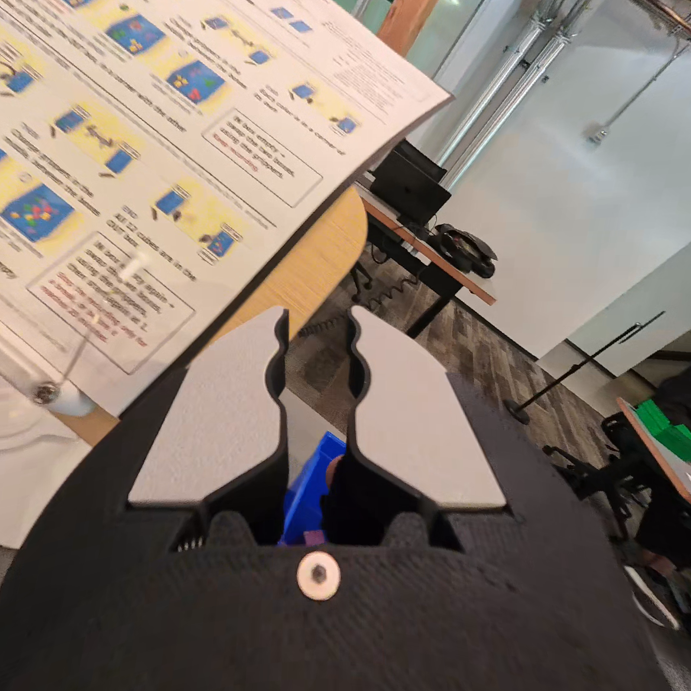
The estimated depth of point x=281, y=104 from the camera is 25.2 centimeters.
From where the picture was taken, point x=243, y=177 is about 23.0 centimeters away.
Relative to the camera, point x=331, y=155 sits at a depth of 25.0 centimeters.
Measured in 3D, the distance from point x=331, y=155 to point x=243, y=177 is 6.7 centimeters.
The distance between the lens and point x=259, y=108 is 24.5 centimeters.
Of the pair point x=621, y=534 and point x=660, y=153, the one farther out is point x=660, y=153.
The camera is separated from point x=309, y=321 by 214.9 centimeters.
